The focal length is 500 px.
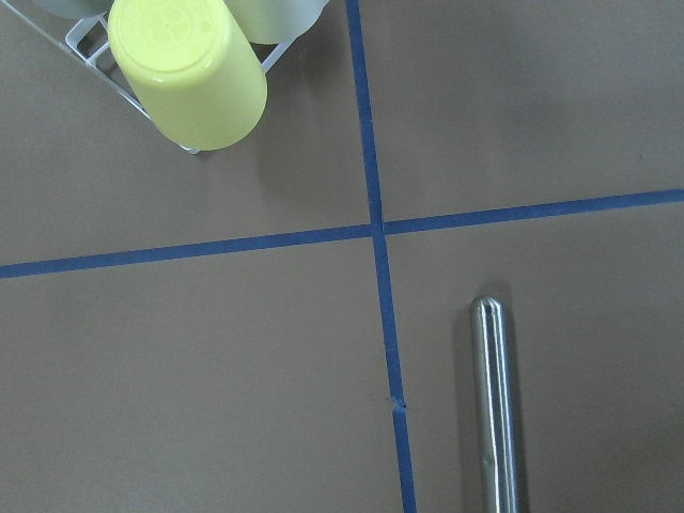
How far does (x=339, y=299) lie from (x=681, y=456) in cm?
28.4

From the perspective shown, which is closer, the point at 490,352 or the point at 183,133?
the point at 183,133

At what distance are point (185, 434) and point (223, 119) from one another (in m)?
0.24

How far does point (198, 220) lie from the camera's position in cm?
38.4

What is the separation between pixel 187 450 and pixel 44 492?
11.9 centimetres

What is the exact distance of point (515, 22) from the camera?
14.95 inches

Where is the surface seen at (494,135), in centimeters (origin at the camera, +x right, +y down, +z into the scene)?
(11.6, -9.5, 37.9)

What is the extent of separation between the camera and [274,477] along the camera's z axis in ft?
1.25

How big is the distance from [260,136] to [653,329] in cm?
33.3

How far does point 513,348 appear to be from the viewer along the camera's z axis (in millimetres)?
377

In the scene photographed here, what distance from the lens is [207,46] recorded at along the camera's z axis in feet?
0.74

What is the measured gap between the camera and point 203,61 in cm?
22.9

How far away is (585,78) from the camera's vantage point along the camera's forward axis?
378 millimetres

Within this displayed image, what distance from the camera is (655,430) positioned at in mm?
373

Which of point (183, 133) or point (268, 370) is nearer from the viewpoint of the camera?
point (183, 133)

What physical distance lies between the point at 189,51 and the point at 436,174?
0.692 feet

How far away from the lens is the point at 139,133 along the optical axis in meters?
0.39

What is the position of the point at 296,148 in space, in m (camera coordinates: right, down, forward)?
(-0.035, -0.086, 0.383)

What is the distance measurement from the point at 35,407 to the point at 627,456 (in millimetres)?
456

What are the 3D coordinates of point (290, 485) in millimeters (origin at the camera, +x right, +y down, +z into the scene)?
(-40, 173, 380)
